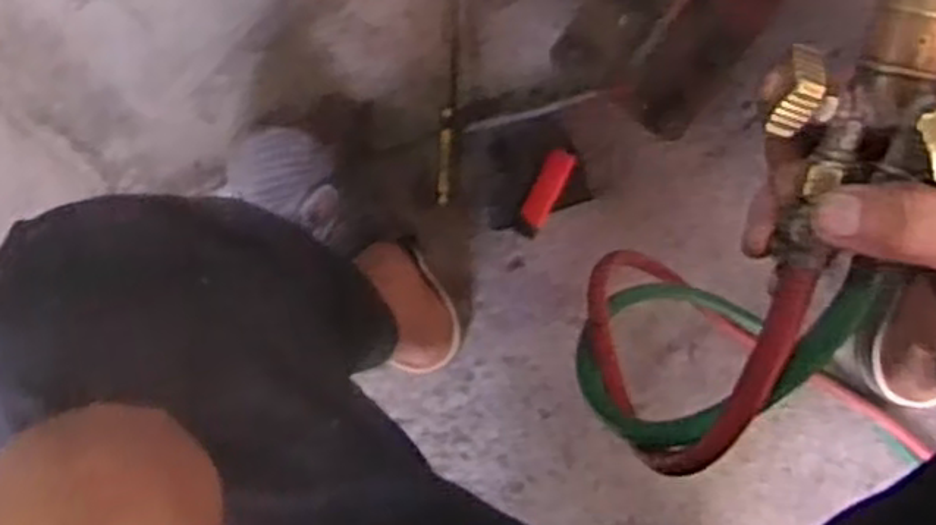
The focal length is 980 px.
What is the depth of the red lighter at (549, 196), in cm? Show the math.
Edges: (566, 150), (523, 235)
Actual span ≈ 8.1 cm
Apparent span = √((566 - 523)² + (235 - 150)²) = 95 px
Distance from the camera = focal length × actual span / apparent span = 980 × 8.1 / 95 = 83.6 cm
